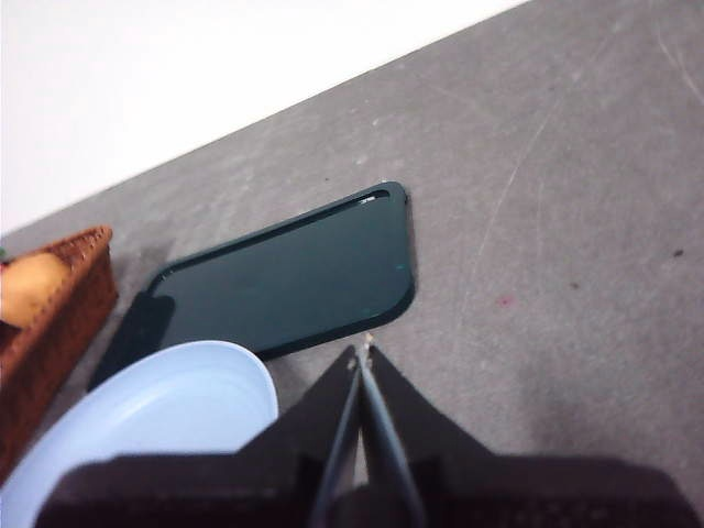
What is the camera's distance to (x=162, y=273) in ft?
1.601

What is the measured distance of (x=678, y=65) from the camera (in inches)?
15.29

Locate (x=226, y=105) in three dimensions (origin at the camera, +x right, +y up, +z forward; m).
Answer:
(-0.202, 0.237, 0.747)

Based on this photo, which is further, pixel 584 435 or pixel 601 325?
pixel 601 325

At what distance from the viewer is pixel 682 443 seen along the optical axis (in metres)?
0.192

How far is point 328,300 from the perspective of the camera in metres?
0.349

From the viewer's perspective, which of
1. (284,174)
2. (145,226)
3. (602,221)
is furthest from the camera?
(145,226)

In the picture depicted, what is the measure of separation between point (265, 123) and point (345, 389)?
69.4 cm

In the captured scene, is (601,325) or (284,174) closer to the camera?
(601,325)

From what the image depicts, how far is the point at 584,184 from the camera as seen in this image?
0.330 meters

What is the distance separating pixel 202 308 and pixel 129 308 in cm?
9.1

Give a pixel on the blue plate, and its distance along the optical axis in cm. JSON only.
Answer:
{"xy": [144, 422], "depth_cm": 33.6}

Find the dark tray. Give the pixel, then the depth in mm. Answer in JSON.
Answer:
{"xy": [292, 276], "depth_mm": 391}

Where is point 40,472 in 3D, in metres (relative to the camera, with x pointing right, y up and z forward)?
(-0.205, -0.135, 0.318)

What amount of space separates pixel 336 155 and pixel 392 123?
7.1cm

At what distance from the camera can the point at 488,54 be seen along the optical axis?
0.572 meters

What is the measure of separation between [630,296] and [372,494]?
211mm

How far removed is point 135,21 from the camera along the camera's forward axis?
678mm

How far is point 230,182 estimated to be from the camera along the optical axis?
0.617 m
